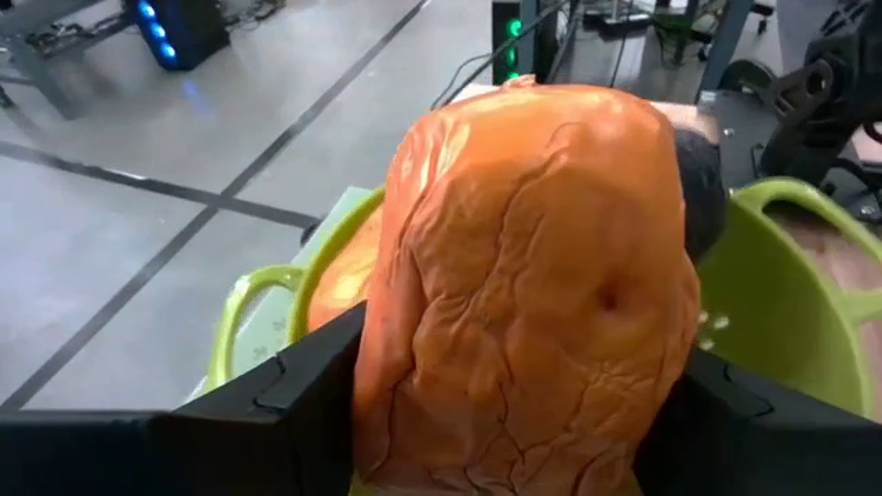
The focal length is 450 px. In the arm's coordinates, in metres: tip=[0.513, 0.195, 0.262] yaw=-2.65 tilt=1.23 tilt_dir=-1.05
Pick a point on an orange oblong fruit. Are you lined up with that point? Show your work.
Orange oblong fruit: at (538, 262)
Going straight down, the gripper lands at: (485, 329)
Offset right in the image: about 0.008 m
Offset up in the image: about -0.023 m (measured in the arm's xy plane; from this camera angle, the point appears above the landing spot)
Image right, in the arm's axes = (cos(yaw), sin(yaw)) = (cos(-2.65), sin(-2.65)) = (-0.882, -0.472)
Image up, in the arm's axes = (-sin(yaw), cos(yaw)) = (0.472, -0.882)
Move = offset right * image right + offset up * image up = 0.008 * (-0.882, -0.472) + (-0.023) * (0.472, -0.882) = (-0.018, 0.017) m
Goal = tip + move = (0.513, 0.195) + (-0.018, 0.017) = (0.495, 0.212) m
Distance to move = sqrt((-0.018)^2 + 0.017^2) = 0.025 m
Lined up (within 0.02 m)? 0.025 >= 0.02, so no
